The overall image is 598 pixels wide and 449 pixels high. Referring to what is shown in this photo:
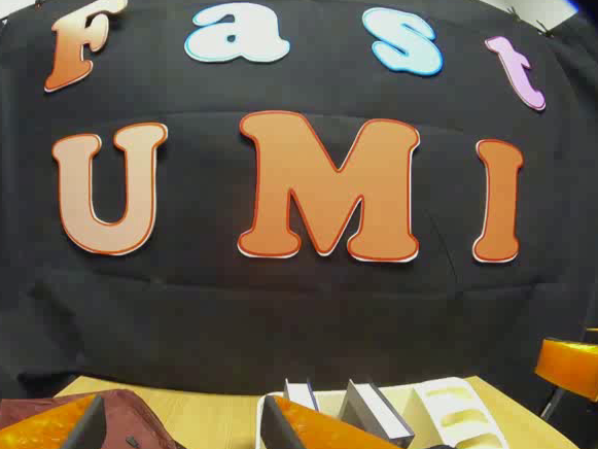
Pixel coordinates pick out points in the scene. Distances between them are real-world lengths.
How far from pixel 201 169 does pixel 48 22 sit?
0.682 metres

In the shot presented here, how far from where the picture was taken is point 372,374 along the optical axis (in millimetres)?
705

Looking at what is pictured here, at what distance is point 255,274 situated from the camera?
24.69 inches

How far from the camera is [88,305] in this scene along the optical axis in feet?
1.960

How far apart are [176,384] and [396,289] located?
0.546 m

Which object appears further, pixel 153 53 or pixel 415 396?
pixel 153 53

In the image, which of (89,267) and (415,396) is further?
(89,267)

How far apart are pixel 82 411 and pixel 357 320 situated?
0.633 m

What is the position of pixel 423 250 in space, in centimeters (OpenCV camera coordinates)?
(26.5, 5.4, 65.3)

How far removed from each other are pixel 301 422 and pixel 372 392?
28.4 cm

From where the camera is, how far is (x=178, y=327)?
2.038 feet

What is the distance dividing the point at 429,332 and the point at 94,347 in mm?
785

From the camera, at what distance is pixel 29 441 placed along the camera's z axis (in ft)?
0.191

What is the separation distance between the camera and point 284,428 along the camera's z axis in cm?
10.8

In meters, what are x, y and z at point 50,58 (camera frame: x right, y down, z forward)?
(-0.556, -0.506, 0.551)

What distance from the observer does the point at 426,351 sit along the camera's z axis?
0.696 m

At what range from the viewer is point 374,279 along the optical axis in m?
0.660

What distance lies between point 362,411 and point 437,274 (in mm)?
422

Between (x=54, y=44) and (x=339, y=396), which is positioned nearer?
(x=339, y=396)

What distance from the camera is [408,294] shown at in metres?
0.668

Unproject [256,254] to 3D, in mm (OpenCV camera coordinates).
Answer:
(-79, 65, 618)
